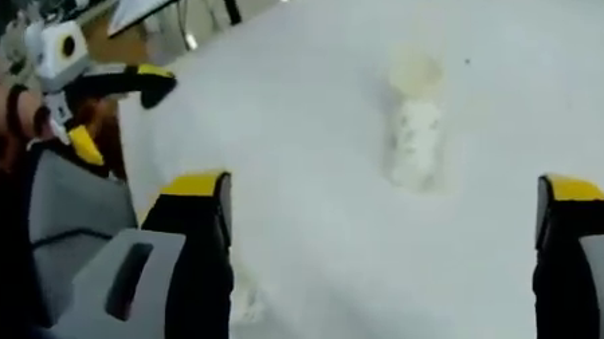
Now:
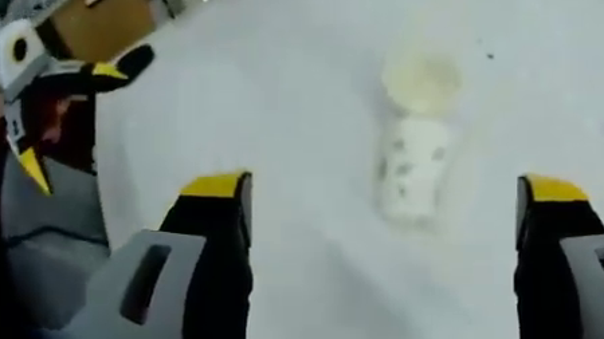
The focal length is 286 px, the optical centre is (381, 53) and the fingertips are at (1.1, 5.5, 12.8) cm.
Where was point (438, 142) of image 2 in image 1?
[433, 117]
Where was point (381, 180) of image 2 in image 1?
[392, 150]
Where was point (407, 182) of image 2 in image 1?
[413, 148]
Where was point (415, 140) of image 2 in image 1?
[415, 116]
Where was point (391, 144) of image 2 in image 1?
[398, 122]
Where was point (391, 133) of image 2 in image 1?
[397, 114]
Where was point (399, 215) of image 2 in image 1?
[408, 174]
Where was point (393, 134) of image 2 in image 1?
[399, 114]
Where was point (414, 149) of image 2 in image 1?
[415, 123]
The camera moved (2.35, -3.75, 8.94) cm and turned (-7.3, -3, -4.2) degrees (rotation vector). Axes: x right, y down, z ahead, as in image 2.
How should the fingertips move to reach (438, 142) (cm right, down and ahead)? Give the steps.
Match in image 1: (433, 117)
Lens distortion: small
Corrected for the turn = (433, 117) rotated by (7.3, 3, 4.2) degrees = (444, 84)
Disparity in y = 84 - 142 = -58 px
Pixels from centre = 84 - 53 = 31 px
Depth = (focal length * move down - pixels from centre * move ahead) / disparity = (286 * (-3.75) - 31 * 8.94) / (-58) = (-1072.5 - 277.14) / (-58) = -1349.64 / (-58) = 23.3 cm
Right of the camera: about 4.9 cm
Down from the camera: about 7.7 cm
From the fingertips = (right, down, depth) - fingertips = (4.9, 7.7, 23.3) - (1.1, 5.5, 12.8) = (3.8, 2.2, 10.5) cm
Between the fingers? no
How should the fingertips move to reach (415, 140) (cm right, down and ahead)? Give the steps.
Match in image 1: (415, 116)
Lens distortion: small
Corrected for the turn = (415, 116) rotated by (7.3, 3, 4.2) degrees = (426, 82)
Disparity in y = 82 - 140 = -58 px
Pixels from centre = 82 - 53 = 29 px
Depth = (focal length * move down - pixels from centre * move ahead) / disparity = (286 * (-3.75) - 29 * 8.94) / (-58) = (-1072.5 - 259.26) / (-58) = -1331.76 / (-58) = 23.0 cm
Right of the camera: about 2.8 cm
Down from the camera: about 7.3 cm
From the fingertips = (right, down, depth) - fingertips = (2.8, 7.3, 23.0) - (1.1, 5.5, 12.8) = (1.7, 1.8, 10.2) cm
Between the fingers? no
